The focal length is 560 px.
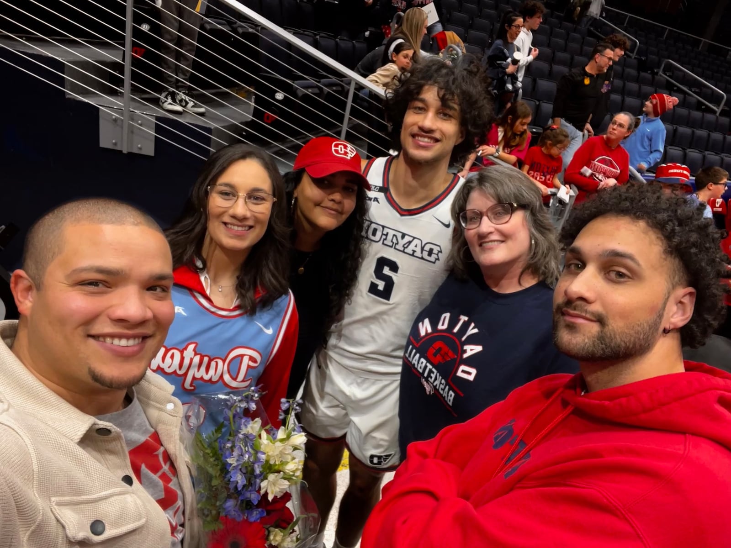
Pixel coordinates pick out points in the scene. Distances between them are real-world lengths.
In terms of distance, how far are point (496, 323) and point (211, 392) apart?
0.91 m

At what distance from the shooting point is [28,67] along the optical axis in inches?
125

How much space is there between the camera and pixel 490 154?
4188mm

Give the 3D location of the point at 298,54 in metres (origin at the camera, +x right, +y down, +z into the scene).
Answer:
(-0.72, -2.34, 5.92)

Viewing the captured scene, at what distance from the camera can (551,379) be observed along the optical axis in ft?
4.38

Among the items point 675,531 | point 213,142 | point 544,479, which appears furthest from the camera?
point 213,142

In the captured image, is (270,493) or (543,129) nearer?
(270,493)

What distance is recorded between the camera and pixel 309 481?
98.1 inches

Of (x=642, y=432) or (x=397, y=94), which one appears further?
(x=397, y=94)

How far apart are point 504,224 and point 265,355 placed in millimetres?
874

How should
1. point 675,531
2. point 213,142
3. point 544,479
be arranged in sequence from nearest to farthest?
point 675,531 → point 544,479 → point 213,142

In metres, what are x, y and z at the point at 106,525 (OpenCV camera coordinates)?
(-0.46, 0.45, 0.99)

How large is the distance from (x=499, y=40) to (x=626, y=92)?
263 inches

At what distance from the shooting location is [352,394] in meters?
2.27

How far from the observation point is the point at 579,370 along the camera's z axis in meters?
1.55

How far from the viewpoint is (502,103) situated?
5.04 m

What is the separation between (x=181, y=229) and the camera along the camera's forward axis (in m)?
1.85

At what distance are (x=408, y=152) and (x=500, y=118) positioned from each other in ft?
9.94

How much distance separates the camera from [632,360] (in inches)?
42.2

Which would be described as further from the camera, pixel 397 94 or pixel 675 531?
pixel 397 94

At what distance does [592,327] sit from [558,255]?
74cm

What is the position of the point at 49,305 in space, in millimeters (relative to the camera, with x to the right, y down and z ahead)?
(-601, 59, 1060)

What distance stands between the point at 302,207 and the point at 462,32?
7.81 meters
